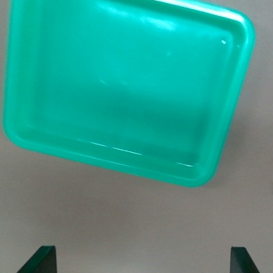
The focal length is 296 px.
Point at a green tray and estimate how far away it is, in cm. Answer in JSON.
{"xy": [123, 69], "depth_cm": 44.0}
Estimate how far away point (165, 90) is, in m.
0.447
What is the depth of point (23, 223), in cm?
53.2
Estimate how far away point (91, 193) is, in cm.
50.7
